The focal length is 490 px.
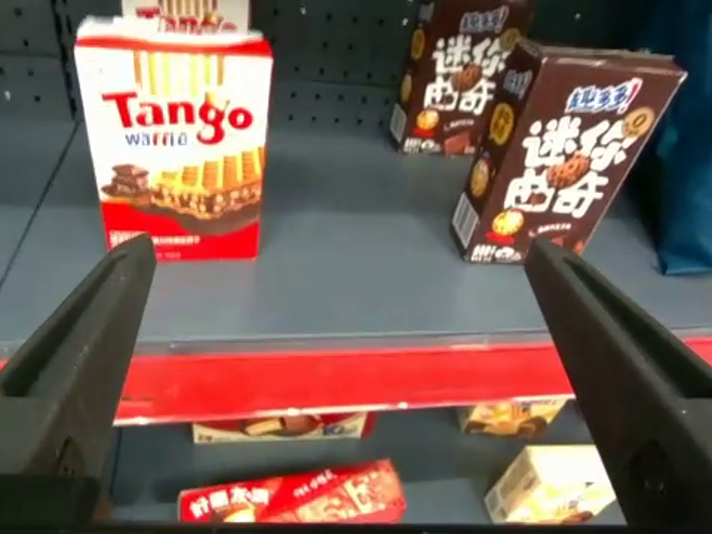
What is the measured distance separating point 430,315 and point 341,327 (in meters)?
0.059

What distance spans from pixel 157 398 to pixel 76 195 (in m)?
0.177

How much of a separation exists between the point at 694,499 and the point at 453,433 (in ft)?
2.252

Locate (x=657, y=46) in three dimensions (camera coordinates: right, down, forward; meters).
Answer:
(0.262, -0.193, 0.444)

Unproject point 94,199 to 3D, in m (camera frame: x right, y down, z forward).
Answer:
(-0.192, -0.050, 0.335)

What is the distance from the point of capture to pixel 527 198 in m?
0.332

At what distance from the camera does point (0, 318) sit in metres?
0.243

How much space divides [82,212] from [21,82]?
6.94 inches

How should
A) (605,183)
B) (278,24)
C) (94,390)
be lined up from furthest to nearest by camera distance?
(278,24) > (605,183) > (94,390)

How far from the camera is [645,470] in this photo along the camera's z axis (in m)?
0.083

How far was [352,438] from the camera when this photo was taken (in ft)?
2.229

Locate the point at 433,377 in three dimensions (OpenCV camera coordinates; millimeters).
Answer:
(46, 67, 299)

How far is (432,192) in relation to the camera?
0.435m

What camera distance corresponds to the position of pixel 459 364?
0.300m

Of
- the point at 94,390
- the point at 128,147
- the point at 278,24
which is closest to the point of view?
the point at 94,390

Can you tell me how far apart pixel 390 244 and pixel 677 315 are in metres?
0.205

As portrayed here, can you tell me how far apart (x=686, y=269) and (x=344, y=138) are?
0.310 metres

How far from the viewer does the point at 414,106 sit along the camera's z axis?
45.8cm

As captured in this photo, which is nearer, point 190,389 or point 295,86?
point 190,389

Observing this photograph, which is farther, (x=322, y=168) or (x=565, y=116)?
(x=322, y=168)

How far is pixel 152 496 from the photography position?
22.36 inches

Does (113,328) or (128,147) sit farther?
(128,147)

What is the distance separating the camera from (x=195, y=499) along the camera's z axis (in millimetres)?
465
